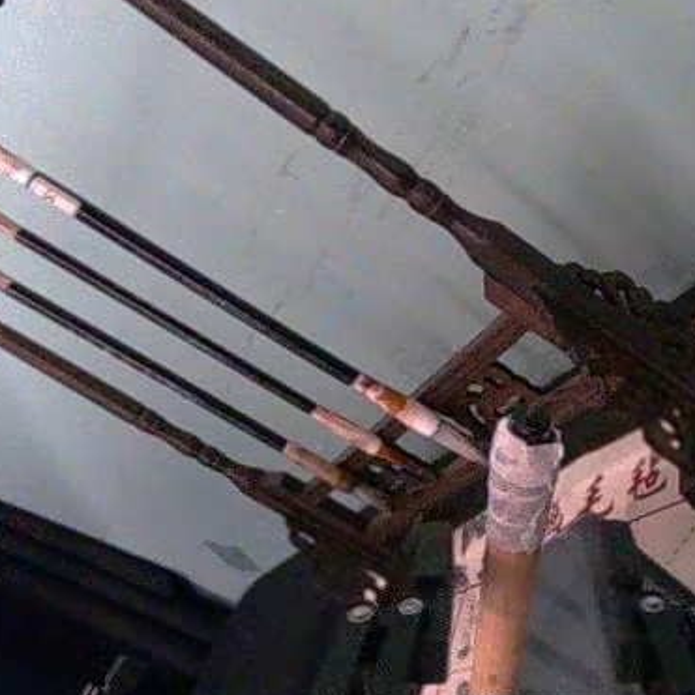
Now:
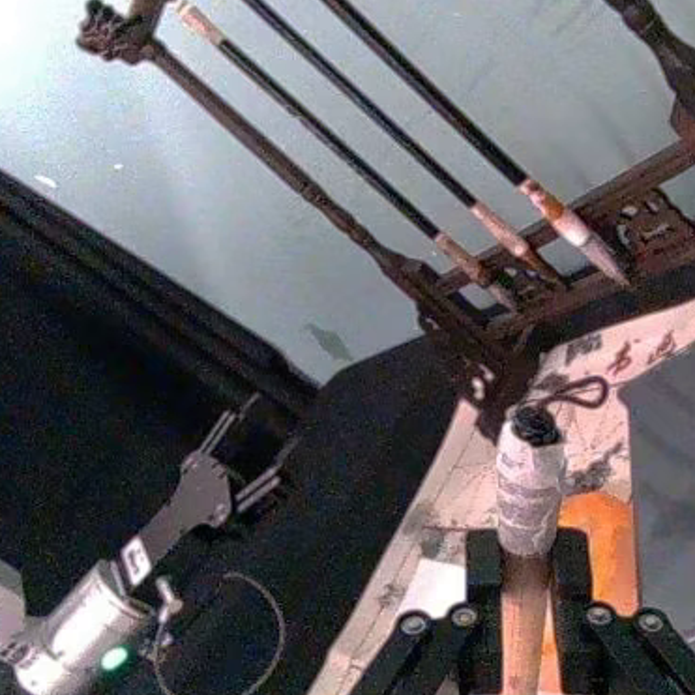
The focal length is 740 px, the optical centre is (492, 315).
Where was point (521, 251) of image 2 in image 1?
[375, 449]
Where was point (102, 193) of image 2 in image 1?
out of view
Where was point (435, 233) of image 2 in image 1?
[282, 444]
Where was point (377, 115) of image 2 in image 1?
[188, 335]
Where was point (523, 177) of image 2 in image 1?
[355, 374]
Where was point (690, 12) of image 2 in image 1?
[504, 176]
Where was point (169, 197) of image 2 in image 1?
[29, 435]
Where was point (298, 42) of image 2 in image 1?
[88, 275]
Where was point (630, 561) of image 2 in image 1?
out of view
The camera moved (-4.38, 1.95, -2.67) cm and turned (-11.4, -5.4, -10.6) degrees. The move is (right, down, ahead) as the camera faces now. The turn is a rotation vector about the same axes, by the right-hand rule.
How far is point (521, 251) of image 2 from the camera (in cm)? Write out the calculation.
Same point in image 1: (375, 449)
Lens distortion: small
Corrected for the turn = (375, 449) rotated by (11.4, 5.4, 10.6) degrees = (438, 284)
Parallax in x = 438 - 521 = -83 px
Pixels from centre = 438 - 492 = -54 px
Depth = (focal length * move right - pixels from centre * move ahead) / parallax = (740 * (-4.38) - (-54) * (-2.67)) / (-83) = (-3241.2 - 144.18) / (-83) = -3385.38 / (-83) = 40.8 cm
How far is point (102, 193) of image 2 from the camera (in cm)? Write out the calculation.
Same point in image 1: out of view, so can't triangulate
Depth ≈ 90.2 cm
